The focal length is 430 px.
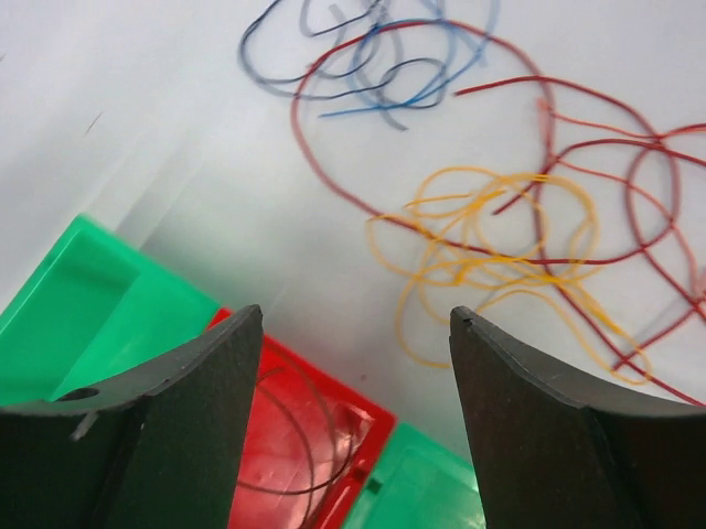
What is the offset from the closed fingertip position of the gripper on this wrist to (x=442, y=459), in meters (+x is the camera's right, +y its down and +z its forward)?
(0.044, 0.080, 0.068)

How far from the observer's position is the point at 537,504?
7.8 cm

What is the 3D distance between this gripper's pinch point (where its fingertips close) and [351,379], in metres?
0.173

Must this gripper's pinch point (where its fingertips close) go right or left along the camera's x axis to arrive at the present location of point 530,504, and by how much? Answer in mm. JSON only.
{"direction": "right", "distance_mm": 34}

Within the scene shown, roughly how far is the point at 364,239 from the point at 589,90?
0.224 metres

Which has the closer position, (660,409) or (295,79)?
(660,409)

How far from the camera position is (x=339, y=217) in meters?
0.345

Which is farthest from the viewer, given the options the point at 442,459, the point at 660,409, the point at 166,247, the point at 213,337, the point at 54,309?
the point at 166,247

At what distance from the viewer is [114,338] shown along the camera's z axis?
1.095ft

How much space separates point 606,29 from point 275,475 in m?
0.449

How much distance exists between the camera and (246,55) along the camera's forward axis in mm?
398

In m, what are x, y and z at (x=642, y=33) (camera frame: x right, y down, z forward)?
(0.243, -0.200, 0.364)

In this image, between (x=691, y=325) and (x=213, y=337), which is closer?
(x=213, y=337)

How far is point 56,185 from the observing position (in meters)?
0.380

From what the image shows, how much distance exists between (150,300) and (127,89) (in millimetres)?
209

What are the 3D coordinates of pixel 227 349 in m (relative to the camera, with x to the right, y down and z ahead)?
(-0.034, 0.021, 0.112)

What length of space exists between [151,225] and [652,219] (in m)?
0.395

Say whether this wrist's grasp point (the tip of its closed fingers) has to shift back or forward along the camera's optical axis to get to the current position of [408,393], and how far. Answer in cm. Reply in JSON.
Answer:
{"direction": "forward", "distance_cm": 15.4}

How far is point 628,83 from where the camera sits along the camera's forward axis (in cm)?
35.2

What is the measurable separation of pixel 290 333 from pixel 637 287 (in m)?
0.254

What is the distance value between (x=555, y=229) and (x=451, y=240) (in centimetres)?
7.8

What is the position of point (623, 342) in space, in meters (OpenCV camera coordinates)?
(0.185, 0.052, 0.298)

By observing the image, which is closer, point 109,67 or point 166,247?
point 166,247

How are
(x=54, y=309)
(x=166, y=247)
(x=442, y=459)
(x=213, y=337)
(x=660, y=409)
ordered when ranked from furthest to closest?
(x=166, y=247) → (x=54, y=309) → (x=442, y=459) → (x=213, y=337) → (x=660, y=409)

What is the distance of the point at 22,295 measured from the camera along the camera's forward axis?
268 mm

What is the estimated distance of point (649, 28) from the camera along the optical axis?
365 mm

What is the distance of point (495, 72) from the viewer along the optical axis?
0.368 m
